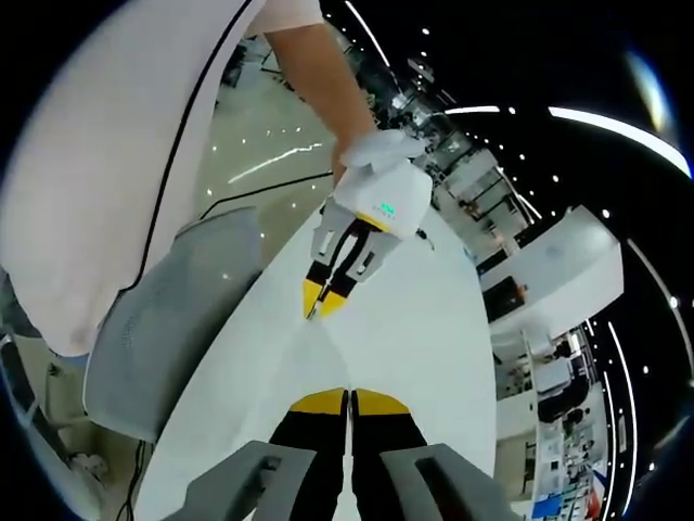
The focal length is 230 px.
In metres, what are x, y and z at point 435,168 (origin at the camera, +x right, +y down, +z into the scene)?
(2.254, -2.876, 5.117)

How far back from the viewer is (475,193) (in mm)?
5017

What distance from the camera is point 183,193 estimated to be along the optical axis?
228 mm

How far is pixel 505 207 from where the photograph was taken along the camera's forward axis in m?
4.697

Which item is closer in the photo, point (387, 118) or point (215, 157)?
point (215, 157)

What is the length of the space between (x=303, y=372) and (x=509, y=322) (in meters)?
2.703

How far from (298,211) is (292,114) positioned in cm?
268.5

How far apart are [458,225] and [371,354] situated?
5.595 metres

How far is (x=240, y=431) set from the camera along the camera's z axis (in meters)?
0.295

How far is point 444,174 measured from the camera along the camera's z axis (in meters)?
5.114

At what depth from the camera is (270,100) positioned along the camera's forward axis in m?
3.151

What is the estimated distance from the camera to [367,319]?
2.021ft

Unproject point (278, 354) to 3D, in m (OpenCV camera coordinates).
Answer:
(-0.137, 0.146, 0.419)

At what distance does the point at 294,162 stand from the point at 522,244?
3.487 m

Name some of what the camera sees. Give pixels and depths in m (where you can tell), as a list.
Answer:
- white glove [374,147]: 0.136 m
- table [434,326]: 0.814 m
- mesh chair [163,320]

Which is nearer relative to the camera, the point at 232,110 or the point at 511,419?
the point at 511,419

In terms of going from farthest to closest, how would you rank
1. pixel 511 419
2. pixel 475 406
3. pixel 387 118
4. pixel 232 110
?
pixel 387 118 > pixel 232 110 > pixel 511 419 > pixel 475 406

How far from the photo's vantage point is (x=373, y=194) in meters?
0.151
